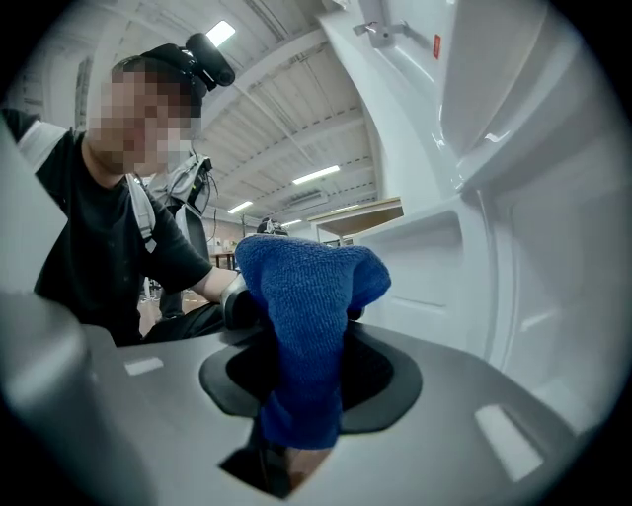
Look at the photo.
Note to self: check how much farther the surface at column 226, row 165 is from the camera than the surface at column 315, row 298. Use centimetres.
301.7 centimetres.
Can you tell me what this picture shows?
A fisheye view from inside a glossy white compartment shows a gripper holding a blue cloth, with a person in a black shirt and head-mounted gear beside it in a large room with ceiling lights.
Estimate the real-world distance between the surface at column 255, row 120 and the cloth @ column 301, row 326. Use centimetres.
334.4 centimetres.
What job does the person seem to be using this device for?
Wiping or cleaning a white interior
Do you think the surface at column 255, row 120 or the surface at column 417, row 143 is closer to the camera?
The surface at column 417, row 143.
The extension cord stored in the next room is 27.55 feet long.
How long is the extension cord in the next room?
The extension cord is 27.55 feet long.
I want the depth gap: how far behind the surface at column 450, row 304 is the surface at column 320, row 137, in centimetres?
234.5 centimetres.
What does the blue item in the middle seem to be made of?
It looks like a soft, fuzzy fabric, such as microfiber or terry cloth.
